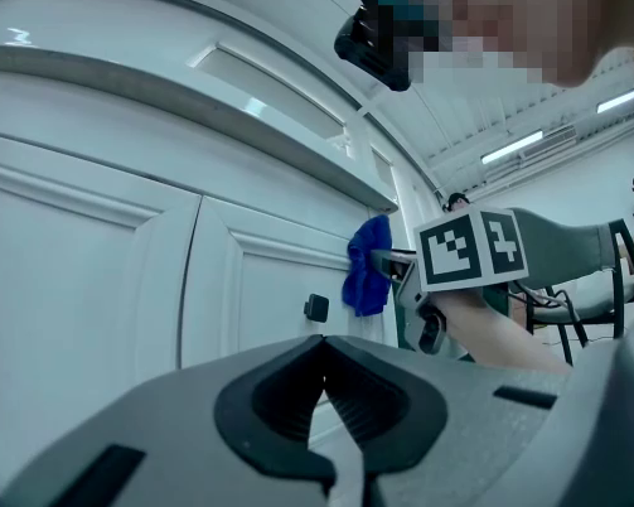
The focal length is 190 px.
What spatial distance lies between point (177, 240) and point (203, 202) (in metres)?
0.045

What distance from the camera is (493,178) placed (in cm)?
259.3

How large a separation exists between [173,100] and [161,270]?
0.192m

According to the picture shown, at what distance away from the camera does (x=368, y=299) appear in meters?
0.283

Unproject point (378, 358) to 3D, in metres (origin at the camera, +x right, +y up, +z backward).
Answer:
(0.027, -0.047, -0.077)

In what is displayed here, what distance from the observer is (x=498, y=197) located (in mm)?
2597

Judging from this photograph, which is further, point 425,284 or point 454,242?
point 425,284

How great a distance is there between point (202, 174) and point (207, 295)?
123 mm

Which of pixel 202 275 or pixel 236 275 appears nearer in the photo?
pixel 202 275

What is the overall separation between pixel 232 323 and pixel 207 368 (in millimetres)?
108

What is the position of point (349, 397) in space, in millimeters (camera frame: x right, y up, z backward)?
(16, -73, -82)

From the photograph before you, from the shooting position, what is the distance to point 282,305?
21.0 cm

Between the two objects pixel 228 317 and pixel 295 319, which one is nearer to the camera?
pixel 228 317

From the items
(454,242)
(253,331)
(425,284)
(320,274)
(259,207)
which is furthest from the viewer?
(320,274)

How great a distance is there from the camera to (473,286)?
12.2cm

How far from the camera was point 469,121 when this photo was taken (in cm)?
170.6

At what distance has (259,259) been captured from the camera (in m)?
0.202

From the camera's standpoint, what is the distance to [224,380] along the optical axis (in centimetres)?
6.0

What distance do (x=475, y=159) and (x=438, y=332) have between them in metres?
3.517

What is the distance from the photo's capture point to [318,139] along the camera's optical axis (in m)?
0.245

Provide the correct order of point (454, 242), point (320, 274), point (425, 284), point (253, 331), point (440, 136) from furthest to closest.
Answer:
point (440, 136) > point (320, 274) > point (253, 331) > point (425, 284) > point (454, 242)

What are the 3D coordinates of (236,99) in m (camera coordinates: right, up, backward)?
(-0.094, 0.177, -0.173)

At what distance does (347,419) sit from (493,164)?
406.2 cm
